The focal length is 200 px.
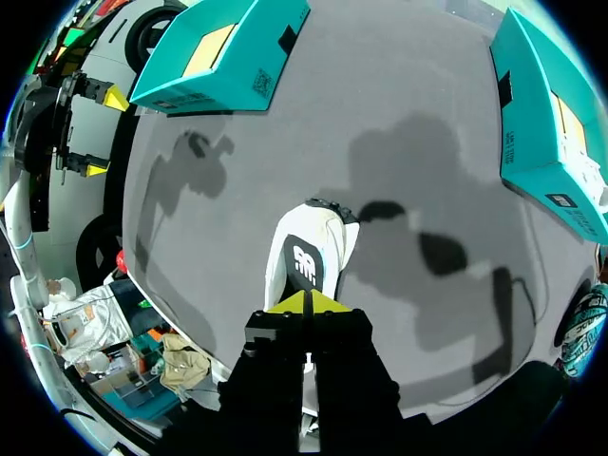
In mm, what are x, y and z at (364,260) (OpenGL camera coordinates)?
(80, -60, -276)

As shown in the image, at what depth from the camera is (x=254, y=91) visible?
0.259 m

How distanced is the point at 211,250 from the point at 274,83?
13.41 inches

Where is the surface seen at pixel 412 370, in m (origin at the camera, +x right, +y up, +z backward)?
(0.191, -0.277, -0.254)

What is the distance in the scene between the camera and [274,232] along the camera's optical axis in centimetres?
32.0

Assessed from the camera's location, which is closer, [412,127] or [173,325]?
[412,127]

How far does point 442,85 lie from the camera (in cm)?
21.1

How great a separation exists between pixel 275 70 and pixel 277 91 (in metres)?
0.041

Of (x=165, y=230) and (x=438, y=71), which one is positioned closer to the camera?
(x=438, y=71)

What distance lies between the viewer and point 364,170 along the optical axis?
267 mm

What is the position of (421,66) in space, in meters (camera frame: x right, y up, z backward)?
(0.183, 0.246, -0.218)

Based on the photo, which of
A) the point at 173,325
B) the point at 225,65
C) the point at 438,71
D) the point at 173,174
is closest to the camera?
the point at 225,65

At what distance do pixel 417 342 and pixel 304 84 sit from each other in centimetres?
47.3

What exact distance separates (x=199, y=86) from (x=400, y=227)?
1.188 feet

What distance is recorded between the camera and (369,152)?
0.864 ft

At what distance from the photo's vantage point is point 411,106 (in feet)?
0.770

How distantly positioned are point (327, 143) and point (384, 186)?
0.103m

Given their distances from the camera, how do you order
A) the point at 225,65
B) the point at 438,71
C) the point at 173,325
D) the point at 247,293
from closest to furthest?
the point at 225,65 → the point at 438,71 → the point at 247,293 → the point at 173,325

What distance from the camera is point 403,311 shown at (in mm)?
260

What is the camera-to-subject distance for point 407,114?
0.239 meters

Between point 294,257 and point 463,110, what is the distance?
331 mm

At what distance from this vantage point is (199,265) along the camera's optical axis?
38.9 centimetres
